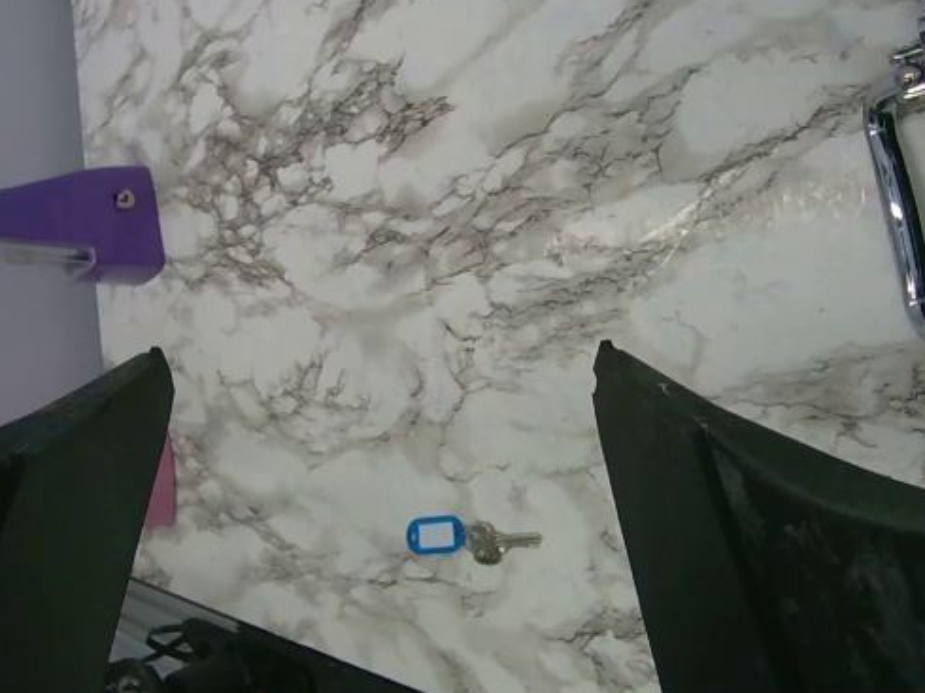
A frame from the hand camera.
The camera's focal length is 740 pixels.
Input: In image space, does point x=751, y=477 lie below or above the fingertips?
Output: below
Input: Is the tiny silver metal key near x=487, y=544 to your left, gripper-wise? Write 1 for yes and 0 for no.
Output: 0
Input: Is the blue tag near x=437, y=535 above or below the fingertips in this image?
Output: below
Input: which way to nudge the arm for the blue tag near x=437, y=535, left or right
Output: right
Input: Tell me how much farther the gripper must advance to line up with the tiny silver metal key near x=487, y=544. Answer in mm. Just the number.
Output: 78
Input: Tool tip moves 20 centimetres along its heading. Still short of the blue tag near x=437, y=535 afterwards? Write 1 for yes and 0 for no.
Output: 0
